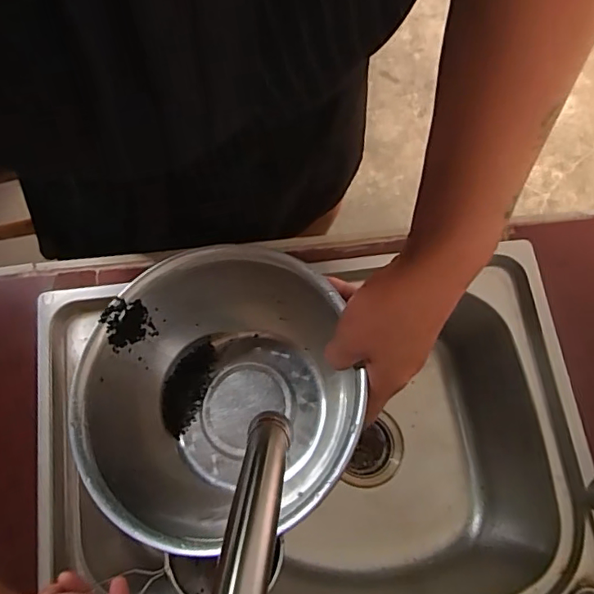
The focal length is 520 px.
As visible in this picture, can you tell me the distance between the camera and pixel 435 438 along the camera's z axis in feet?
2.453

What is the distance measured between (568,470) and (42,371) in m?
0.575

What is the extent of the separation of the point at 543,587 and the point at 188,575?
0.356 metres

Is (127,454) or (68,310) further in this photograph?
(68,310)

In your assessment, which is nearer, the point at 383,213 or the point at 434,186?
the point at 434,186

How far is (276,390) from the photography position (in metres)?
0.474

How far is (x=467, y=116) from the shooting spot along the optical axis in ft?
1.001

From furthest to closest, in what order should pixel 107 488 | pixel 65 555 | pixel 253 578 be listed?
1. pixel 65 555
2. pixel 107 488
3. pixel 253 578

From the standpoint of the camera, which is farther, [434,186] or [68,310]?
[68,310]

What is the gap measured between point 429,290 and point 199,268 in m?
0.210

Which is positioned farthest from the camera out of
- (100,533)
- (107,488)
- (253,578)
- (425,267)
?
(100,533)

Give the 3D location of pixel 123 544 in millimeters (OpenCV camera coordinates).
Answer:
(-210, 301, 624)

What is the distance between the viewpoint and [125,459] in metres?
0.415

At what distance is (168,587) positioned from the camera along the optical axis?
556 mm

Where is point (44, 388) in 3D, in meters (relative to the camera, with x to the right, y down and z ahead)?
(-0.273, 0.099, 0.551)

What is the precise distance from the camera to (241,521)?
0.214 metres

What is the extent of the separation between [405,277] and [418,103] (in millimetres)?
1342

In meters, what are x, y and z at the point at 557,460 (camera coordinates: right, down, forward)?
(0.281, 0.177, 0.582)

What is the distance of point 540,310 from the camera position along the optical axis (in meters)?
0.614

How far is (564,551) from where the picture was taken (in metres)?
0.552

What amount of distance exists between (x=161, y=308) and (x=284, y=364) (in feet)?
0.400

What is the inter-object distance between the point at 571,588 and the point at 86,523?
502 mm

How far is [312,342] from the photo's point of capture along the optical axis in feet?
1.550
